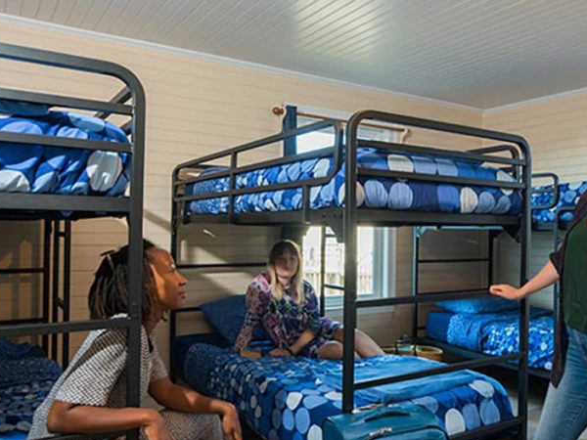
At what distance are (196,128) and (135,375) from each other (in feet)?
9.99

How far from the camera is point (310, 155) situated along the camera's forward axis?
2572 mm

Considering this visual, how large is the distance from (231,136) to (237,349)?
1.89 meters

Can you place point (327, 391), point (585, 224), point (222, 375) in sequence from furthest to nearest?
point (222, 375), point (327, 391), point (585, 224)

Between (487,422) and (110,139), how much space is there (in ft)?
6.80

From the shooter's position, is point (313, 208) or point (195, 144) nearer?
point (313, 208)

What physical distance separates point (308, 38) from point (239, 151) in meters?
1.18

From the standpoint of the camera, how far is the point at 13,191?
1.52 m

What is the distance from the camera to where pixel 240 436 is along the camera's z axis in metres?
1.94

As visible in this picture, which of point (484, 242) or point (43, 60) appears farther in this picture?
point (484, 242)

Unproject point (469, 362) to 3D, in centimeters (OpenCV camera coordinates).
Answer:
(81, 66, 243)

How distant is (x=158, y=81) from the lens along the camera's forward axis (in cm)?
432

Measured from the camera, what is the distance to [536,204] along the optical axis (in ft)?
15.1

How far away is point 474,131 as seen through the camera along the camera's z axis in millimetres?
2482

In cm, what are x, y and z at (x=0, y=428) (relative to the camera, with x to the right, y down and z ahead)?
(-117, 84, 214)

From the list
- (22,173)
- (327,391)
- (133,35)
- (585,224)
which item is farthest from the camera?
(133,35)

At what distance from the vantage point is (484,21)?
3.71 meters

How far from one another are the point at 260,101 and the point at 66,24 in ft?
4.98

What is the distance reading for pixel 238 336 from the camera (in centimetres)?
351

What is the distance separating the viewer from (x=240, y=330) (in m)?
3.65

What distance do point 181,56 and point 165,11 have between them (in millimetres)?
733

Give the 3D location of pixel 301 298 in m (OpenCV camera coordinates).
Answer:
(0.06, 0.53, 3.57)

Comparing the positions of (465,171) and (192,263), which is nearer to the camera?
(465,171)
